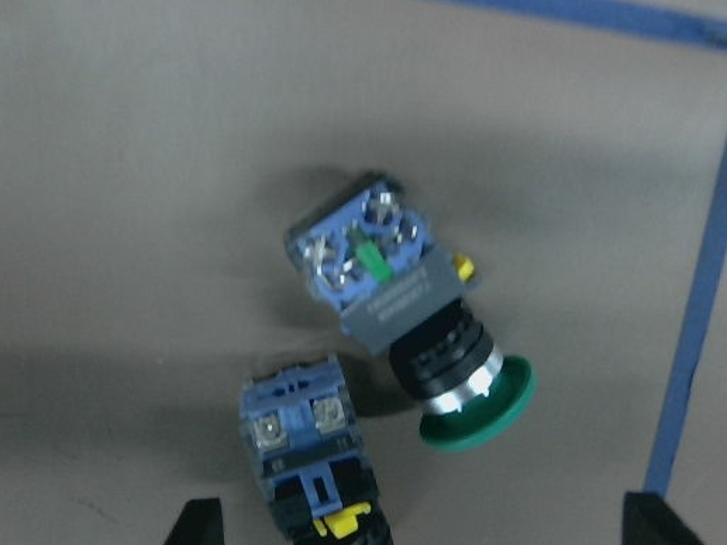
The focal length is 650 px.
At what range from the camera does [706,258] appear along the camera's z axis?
0.214 metres

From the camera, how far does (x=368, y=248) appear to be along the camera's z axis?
0.550 ft

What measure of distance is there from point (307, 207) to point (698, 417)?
15.5cm

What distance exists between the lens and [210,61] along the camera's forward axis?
0.586 ft

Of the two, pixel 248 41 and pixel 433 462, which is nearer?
pixel 248 41

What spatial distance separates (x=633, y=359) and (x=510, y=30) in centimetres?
11.4

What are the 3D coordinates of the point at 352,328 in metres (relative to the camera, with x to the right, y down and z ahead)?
(-0.003, 0.015, 0.169)

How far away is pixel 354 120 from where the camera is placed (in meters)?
0.188

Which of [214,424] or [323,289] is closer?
[323,289]

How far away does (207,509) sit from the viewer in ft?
0.459

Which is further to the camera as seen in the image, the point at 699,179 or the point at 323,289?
the point at 699,179

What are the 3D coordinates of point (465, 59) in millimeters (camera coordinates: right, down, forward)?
(29, -61, 189)

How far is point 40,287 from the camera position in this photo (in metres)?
0.184

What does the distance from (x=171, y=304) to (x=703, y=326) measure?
0.569 ft

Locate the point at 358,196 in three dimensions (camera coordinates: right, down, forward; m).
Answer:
(-0.001, -0.019, 0.163)

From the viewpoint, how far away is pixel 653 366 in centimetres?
22.0

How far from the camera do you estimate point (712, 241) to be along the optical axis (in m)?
0.213

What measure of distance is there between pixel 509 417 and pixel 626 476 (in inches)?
3.22

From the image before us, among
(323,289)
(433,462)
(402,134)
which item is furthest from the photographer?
(433,462)

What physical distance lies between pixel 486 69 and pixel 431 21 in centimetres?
2.1

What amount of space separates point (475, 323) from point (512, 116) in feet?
0.208

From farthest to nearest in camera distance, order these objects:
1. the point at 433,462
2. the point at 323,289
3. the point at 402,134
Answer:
the point at 433,462 → the point at 402,134 → the point at 323,289

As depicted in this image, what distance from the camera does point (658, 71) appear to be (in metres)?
0.198
